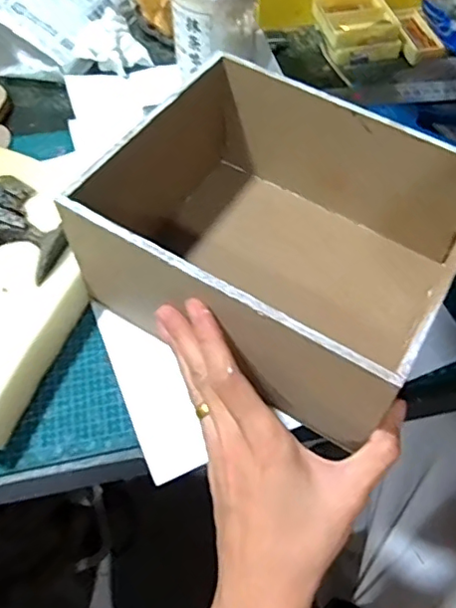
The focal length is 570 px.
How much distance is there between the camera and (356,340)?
0.408 metres

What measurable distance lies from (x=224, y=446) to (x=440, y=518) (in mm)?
308

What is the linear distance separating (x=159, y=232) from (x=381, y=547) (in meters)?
0.372

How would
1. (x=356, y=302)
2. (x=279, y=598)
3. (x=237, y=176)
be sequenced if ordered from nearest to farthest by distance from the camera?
1. (x=279, y=598)
2. (x=356, y=302)
3. (x=237, y=176)

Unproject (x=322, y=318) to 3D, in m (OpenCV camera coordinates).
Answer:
(0.070, 0.009, 0.418)

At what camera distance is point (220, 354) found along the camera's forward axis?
31.9cm

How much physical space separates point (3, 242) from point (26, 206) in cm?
3.3

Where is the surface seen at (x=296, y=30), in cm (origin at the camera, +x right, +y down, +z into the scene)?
(7.7, -31.0, 61.4)

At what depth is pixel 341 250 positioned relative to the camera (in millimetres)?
438

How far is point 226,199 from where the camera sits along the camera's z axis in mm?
478

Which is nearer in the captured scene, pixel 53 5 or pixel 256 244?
pixel 256 244

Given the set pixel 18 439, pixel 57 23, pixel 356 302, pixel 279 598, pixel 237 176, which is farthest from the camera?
pixel 57 23

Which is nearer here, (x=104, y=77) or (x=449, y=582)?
(x=449, y=582)

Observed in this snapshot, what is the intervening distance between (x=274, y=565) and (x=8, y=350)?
0.202 meters

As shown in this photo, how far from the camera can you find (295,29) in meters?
0.615

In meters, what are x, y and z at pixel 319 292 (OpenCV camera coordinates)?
(0.069, -0.010, 0.427)

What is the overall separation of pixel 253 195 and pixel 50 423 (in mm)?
230

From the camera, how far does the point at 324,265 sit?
435 mm

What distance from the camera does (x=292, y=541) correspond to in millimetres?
317

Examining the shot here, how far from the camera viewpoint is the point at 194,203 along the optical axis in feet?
1.527

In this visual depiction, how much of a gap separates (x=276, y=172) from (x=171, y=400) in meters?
0.200

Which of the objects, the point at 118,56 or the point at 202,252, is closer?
the point at 202,252

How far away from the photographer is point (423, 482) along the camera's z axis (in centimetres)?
57.0
